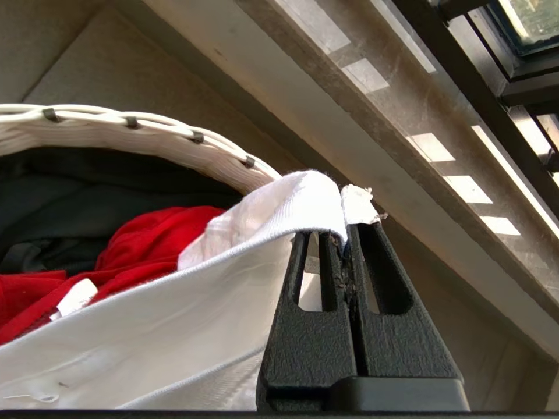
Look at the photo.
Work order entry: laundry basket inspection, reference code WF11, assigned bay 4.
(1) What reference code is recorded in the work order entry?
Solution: WF11
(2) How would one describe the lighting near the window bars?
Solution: Bright sunlight with patches of shadow
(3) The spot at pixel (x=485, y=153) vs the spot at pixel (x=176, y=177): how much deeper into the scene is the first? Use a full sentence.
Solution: The spot at pixel (x=485, y=153) is more remote from the camera than the spot at pixel (x=176, y=177) by 7.4 inches.
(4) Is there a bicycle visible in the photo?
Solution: No, there is no bicycle visible in the photo.
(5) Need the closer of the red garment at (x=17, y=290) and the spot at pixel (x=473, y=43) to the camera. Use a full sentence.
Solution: Comparing the red garment at (x=17, y=290) and the spot at pixel (x=473, y=43), the smaller distance from the camera belongs to the red garment at (x=17, y=290).
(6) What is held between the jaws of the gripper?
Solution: A piece of white fabric
